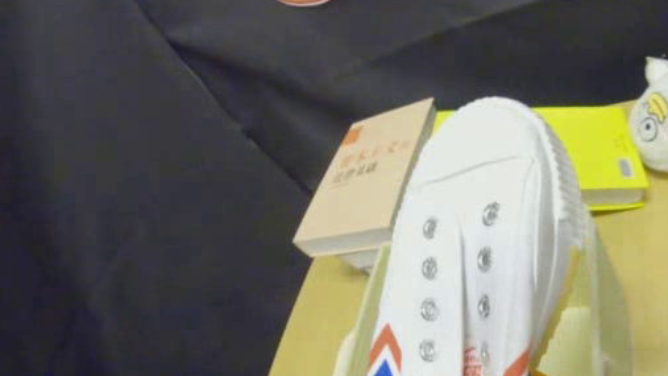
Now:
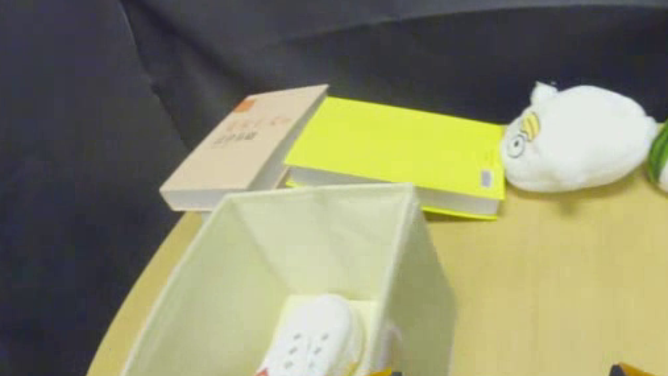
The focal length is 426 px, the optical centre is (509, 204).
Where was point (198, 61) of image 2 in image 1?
[285, 100]
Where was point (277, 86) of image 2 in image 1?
[378, 109]
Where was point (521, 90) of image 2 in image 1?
[627, 69]
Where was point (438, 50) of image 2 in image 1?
[533, 40]
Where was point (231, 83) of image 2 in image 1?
[327, 115]
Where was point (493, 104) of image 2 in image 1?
[596, 87]
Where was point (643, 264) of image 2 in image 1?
out of view
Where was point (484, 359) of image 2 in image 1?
out of view
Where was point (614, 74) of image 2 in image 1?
out of view
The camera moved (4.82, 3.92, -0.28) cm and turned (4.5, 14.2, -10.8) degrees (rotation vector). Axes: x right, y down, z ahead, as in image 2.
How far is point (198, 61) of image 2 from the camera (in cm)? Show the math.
Match in image 1: (285, 100)
Lens distortion: too large to triangulate
Depth ≈ 59.1 cm
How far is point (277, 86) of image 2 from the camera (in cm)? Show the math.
Match in image 1: (378, 109)
Lens distortion: too large to triangulate
Depth ≈ 66.0 cm
